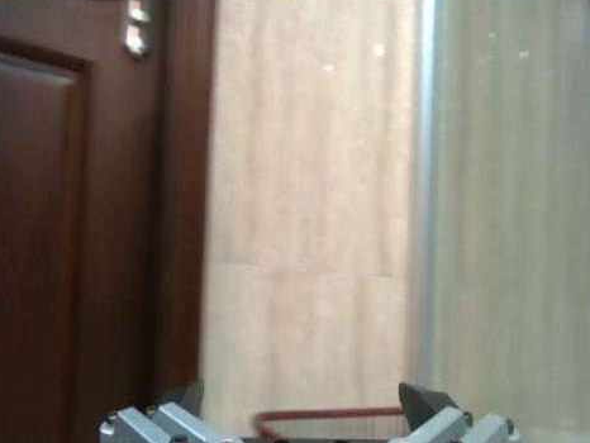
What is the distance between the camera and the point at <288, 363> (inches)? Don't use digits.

thirty inches

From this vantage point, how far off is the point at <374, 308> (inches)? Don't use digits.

thirty-four inches

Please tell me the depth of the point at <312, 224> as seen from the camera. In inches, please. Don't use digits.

thirty-two inches

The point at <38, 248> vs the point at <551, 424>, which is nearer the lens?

the point at <38, 248>

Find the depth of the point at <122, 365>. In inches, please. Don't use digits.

twenty-nine inches

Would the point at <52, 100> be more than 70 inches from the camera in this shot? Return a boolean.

false

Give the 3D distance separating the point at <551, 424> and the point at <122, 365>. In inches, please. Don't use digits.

forty-three inches

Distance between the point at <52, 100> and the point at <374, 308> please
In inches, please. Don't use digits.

twenty-seven inches

